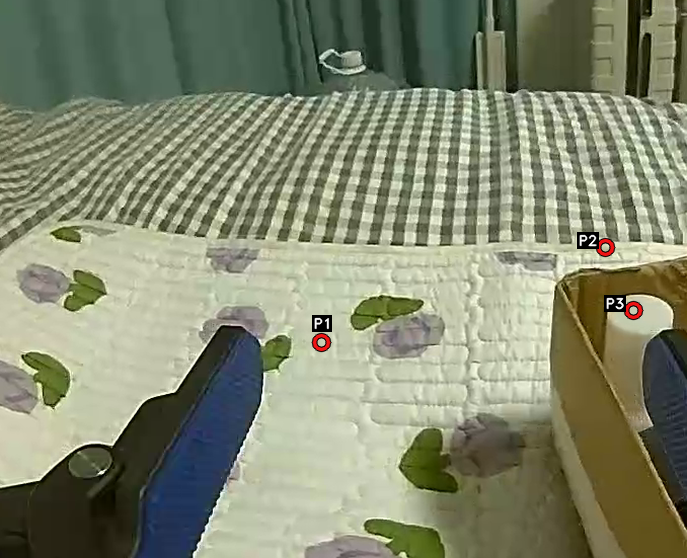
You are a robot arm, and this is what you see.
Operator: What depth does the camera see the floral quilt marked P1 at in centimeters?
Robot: I'd say 42.3 centimeters.
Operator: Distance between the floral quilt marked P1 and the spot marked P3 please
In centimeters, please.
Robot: Just about 21.5 centimeters.
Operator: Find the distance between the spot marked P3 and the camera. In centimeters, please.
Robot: About 27.1 centimeters.
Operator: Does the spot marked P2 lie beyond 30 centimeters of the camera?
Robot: Yes.
